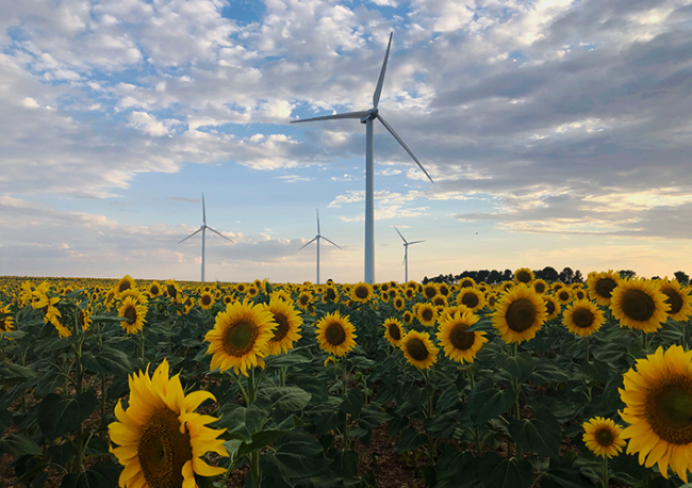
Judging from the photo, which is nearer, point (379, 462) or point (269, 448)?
point (269, 448)

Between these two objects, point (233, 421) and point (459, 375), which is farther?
point (459, 375)

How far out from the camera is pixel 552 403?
4.56 m

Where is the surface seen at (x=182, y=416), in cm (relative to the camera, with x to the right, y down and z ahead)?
(-67, 71, 176)

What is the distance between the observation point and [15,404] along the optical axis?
979 cm

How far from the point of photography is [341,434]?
634cm

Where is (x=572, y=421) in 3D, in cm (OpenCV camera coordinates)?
(439, 344, 830)

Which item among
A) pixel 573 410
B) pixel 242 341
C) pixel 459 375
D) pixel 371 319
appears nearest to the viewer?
pixel 242 341

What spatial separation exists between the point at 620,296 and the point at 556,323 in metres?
3.57

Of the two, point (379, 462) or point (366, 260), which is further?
point (366, 260)

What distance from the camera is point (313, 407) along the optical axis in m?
5.11

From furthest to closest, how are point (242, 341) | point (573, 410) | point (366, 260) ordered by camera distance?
1. point (366, 260)
2. point (573, 410)
3. point (242, 341)

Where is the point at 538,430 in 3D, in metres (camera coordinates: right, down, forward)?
(1.81, 1.76, 4.02)

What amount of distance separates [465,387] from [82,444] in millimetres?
4677

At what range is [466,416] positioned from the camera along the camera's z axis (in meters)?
4.31

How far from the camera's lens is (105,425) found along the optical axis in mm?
4824

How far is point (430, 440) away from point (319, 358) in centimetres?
198

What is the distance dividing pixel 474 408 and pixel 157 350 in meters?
6.14

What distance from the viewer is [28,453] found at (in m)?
4.59

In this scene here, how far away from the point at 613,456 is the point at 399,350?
3.39m

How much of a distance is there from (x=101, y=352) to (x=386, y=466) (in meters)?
4.78

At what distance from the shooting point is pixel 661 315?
5340 mm

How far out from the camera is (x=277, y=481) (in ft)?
11.7
